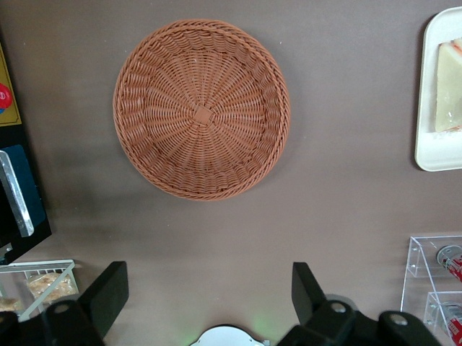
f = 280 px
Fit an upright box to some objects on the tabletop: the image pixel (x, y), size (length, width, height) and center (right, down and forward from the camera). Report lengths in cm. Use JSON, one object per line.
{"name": "brown wicker basket", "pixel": [202, 111], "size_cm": [28.2, 28.1, 5.8], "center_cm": [-4.9, -9.8, 48.5]}

